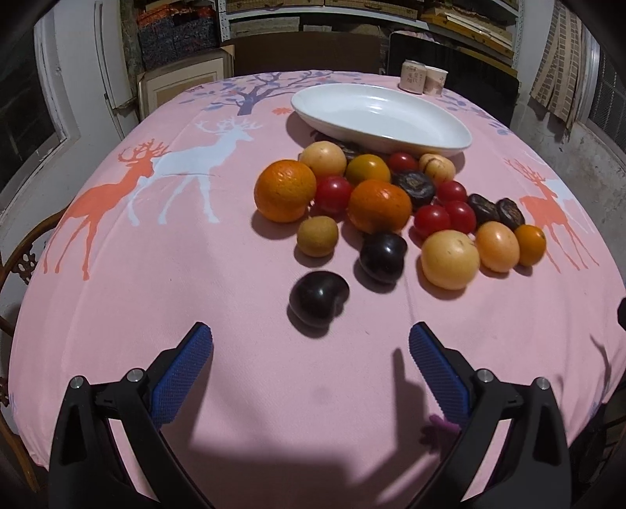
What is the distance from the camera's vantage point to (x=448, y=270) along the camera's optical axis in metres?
0.131

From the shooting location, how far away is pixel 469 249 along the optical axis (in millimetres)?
129

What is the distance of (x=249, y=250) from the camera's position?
0.542 ft

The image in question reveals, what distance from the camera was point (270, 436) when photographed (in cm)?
9.5

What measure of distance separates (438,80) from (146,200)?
2.259ft

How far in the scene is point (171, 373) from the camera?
68mm

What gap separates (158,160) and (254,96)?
254 millimetres

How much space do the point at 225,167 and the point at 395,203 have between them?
0.579 feet

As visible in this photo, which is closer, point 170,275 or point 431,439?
point 431,439

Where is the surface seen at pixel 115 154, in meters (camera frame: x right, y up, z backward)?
(-0.316, 0.170, -0.269)

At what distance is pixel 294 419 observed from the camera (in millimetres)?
101

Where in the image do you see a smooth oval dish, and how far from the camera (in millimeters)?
[381, 117], 311 millimeters

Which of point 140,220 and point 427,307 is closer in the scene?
point 427,307

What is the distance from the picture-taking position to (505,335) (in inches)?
4.79

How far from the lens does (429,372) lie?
8.4cm

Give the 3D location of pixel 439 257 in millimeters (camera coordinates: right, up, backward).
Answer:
(81, 0, -134)

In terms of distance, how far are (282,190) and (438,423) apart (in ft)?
0.558

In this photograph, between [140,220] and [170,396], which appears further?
[140,220]
